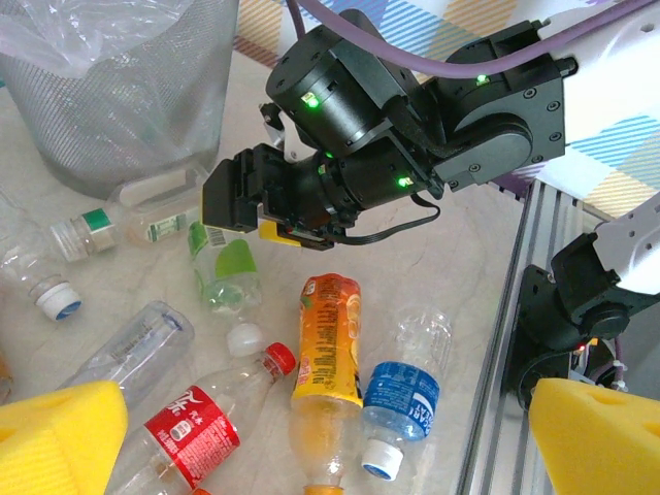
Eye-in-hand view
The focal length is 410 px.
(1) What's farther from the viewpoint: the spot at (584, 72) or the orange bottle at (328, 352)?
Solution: the orange bottle at (328, 352)
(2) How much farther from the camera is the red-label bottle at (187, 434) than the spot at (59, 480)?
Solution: 217 mm
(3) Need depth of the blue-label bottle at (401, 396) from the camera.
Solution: 345 mm
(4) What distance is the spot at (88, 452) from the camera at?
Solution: 80 mm
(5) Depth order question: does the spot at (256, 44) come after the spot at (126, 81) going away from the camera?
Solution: yes
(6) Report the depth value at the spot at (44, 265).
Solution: 364 mm
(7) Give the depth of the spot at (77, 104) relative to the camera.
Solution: 353 mm
